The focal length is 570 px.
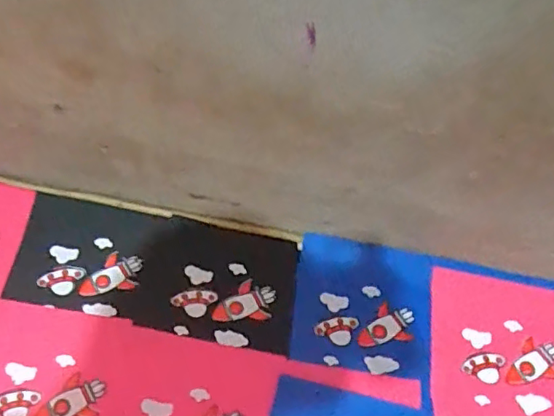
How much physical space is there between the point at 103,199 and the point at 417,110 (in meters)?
0.37

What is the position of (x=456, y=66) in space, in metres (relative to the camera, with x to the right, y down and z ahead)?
(0.124, -0.098, 0.429)

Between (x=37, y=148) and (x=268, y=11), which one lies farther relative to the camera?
(x=37, y=148)

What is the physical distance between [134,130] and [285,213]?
184 millimetres

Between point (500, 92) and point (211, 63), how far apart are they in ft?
0.72

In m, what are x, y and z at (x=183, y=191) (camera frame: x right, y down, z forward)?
(-0.105, -0.018, 0.621)

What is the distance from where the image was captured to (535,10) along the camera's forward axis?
39.2 cm

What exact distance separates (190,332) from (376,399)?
199mm

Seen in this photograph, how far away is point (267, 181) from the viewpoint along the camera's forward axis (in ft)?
1.92

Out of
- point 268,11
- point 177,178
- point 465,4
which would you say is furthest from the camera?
point 177,178

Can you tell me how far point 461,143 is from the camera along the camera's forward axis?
1.642 feet

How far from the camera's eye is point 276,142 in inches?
20.72

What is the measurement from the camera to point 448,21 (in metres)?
0.41

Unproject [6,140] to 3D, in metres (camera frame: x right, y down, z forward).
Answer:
(-0.311, -0.078, 0.623)

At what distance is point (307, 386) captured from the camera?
560 mm

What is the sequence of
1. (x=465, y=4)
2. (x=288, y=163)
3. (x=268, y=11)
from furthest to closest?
(x=288, y=163) → (x=268, y=11) → (x=465, y=4)

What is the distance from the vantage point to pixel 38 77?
0.52 meters

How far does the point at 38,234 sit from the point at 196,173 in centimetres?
20.0

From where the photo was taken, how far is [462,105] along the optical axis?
46.5 cm

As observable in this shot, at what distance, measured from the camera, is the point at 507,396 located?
0.59m

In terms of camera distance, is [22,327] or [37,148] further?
[37,148]

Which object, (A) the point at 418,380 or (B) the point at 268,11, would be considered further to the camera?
(A) the point at 418,380

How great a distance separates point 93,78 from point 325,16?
214 mm
